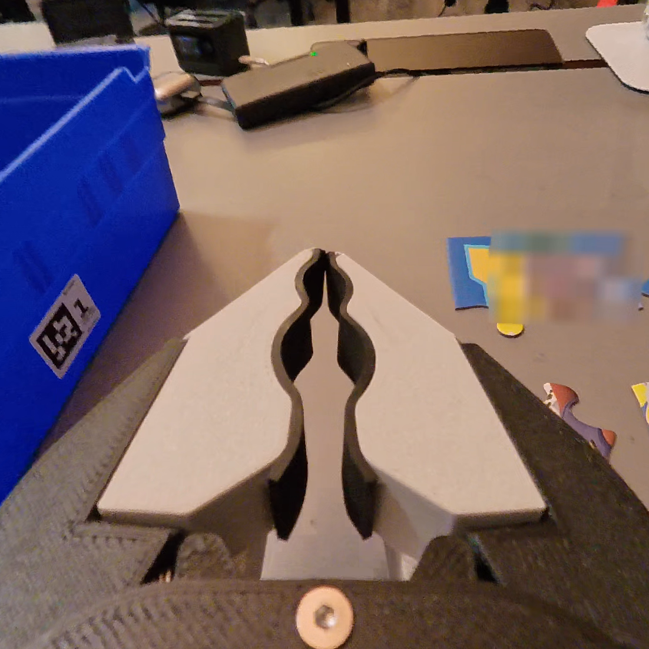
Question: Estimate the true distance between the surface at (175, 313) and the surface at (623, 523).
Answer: 23 cm

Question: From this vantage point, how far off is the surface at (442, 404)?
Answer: 8 cm

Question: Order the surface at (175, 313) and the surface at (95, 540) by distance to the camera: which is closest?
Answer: the surface at (95, 540)

